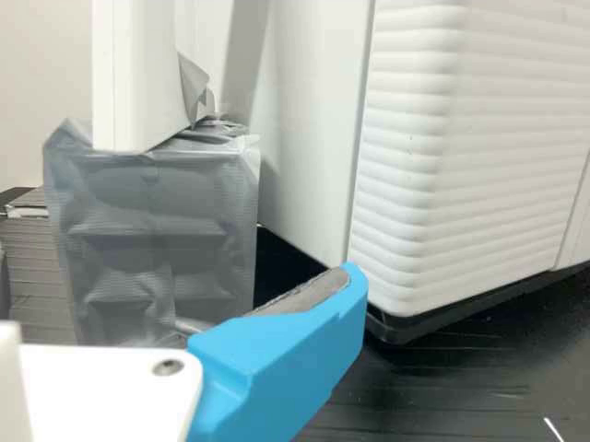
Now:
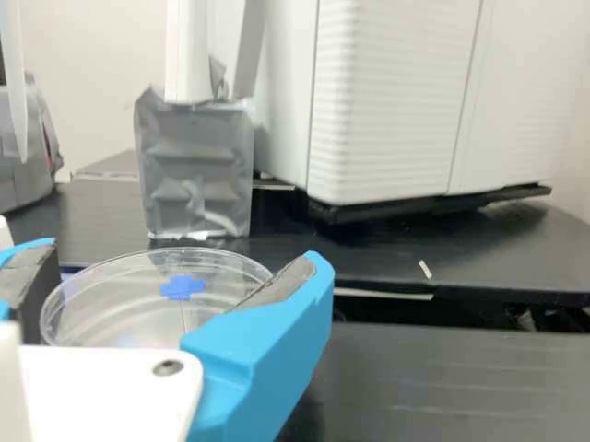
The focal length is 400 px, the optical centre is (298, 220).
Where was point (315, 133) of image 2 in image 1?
[365, 196]
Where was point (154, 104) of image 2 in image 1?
[78, 151]
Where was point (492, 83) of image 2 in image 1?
out of view
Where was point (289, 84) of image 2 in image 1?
[314, 104]
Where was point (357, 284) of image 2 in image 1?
out of view
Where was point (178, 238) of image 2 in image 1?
hidden
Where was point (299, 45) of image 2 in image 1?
[333, 41]
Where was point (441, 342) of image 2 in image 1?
out of view
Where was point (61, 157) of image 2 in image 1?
out of view
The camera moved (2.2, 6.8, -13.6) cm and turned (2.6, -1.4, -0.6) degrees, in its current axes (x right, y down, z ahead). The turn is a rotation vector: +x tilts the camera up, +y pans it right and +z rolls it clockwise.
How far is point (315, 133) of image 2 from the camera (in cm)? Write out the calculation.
Match in image 1: (365, 196)
Lens distortion: small
Without the rotation = (365, 196) rotated by (-2.6, 1.4, 0.6) degrees = (375, 215)
Disparity in y = 215 - 133 = 82 px
Pixels from centre = 215 - 220 = -5 px
Depth = (focal length · move down - pixels from centre · move ahead) / disparity = (400 · 6.8 - (-5) · (-13.6)) / 82 = (2720 - 68) / 82 = 2652 / 82 = 32.3 cm
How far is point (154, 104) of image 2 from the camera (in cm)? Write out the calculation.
Match in image 1: (78, 151)
Lens distortion: small
Without the rotation = (78, 151) rotated by (-2.6, 1.4, 0.6) degrees = (93, 168)
Disparity in y = 168 - 104 = 64 px
Pixels from centre = 168 - 220 = -52 px
Depth = (focal length · move down - pixels from centre · move ahead) / disparity = (400 · 6.8 - (-52) · (-13.6)) / 64 = (2720 - 707.2) / 64 = 2012.8 / 64 = 31.4 cm
